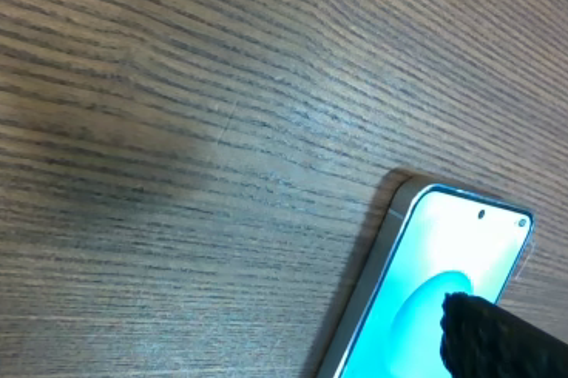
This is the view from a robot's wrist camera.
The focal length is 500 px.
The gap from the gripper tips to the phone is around 10 cm.
